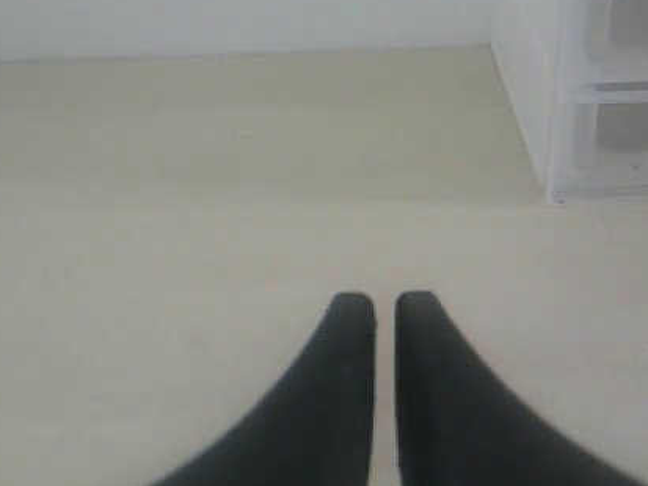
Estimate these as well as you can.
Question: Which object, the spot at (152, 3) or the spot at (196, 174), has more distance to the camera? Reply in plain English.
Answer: The spot at (152, 3) is deeper.

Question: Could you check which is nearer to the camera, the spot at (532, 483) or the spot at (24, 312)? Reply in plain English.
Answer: The nearer one is the spot at (532, 483).

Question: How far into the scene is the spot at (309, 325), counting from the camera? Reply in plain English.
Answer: 39.8 cm from the camera.

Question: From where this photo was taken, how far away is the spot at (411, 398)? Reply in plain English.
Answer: About 9.5 cm from the camera.

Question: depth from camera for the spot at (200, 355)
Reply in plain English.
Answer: I'd say 38.9 cm.

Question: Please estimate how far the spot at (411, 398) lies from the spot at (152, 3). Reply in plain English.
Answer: Looks like 61.6 cm.

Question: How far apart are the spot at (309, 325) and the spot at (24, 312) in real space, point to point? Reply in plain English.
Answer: Somewhere around 15.1 cm.

